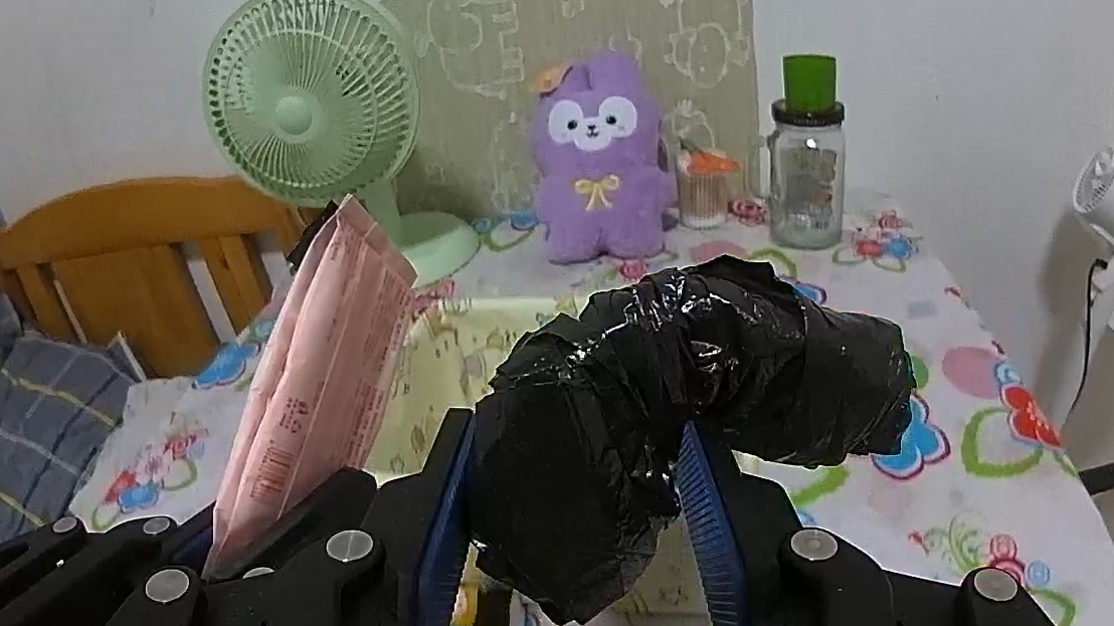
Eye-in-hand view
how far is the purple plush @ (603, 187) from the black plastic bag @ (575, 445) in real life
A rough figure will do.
~51 cm
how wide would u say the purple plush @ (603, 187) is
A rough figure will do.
~12 cm
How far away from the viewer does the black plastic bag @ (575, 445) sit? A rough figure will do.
~10 cm
